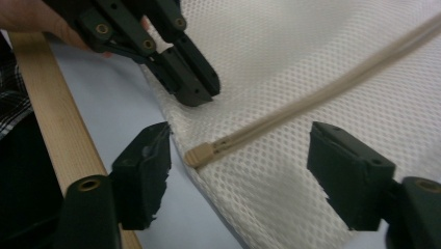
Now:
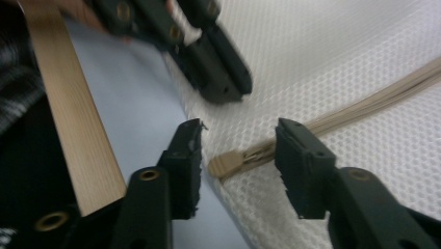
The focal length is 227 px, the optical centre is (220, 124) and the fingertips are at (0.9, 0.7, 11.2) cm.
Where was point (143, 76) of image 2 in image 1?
[124, 87]
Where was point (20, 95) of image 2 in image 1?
[7, 117]
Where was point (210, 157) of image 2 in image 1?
[186, 150]
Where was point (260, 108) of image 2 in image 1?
[229, 105]
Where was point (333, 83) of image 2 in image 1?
[290, 79]
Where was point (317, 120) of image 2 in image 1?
[279, 111]
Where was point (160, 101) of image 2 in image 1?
[141, 107]
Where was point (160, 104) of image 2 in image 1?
[141, 110]
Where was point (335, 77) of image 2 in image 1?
[292, 73]
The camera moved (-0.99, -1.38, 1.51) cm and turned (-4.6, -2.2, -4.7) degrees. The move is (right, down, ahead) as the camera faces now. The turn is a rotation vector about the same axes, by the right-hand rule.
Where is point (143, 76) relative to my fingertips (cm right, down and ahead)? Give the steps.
Match in image 1: (124, 87)
Lens distortion: small
Without the rotation = (124, 87) rotated by (4.6, 2.2, 4.7) degrees = (137, 61)
Disparity in y = 61 - 76 = -15 px
Pixels from centre = 61 - 124 = -63 px
Depth = (focal length · move down - pixels from centre · move ahead) / disparity = (227 · (-1.38) - (-63) · 1.51) / (-15) = (-313.26 - (-95.13)) / (-15) = -218.13 / (-15) = 14.5 cm
Right of the camera = (x - centre x) · depth / focal length = (143 - 220) · 14.5 / 227 = -4.9 cm
Down from the camera = (y - centre y) · depth / focal length = (76 - 124) · 14.5 / 227 = -3.1 cm
From the fingertips = (right, down, depth) - fingertips = (-4.9, -3.1, 14.5) - (0.9, 0.7, 11.2) = (-5.8, -3.8, 3.3) cm
Between the fingers? no
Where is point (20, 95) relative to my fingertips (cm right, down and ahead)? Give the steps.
Match in image 1: (7, 117)
Lens distortion: small
Without the rotation = (7, 117) rotated by (4.6, 2.2, 4.7) degrees = (23, 83)
Disparity in y = 83 - 95 = -12 px
Pixels from centre = 83 - 124 = -41 px
Depth = (focal length · move down - pixels from centre · move ahead) / disparity = (227 · (-1.38) - (-41) · 1.51) / (-12) = (-313.26 - (-61.91)) / (-12) = -251.35 / (-12) = 20.9 cm
Right of the camera ≈ -18.6 cm
Down from the camera ≈ -2.6 cm
From the fingertips = (right, down, depth) - fingertips = (-18.6, -2.6, 20.9) - (0.9, 0.7, 11.2) = (-19.5, -3.3, 9.7) cm
Between the fingers? no
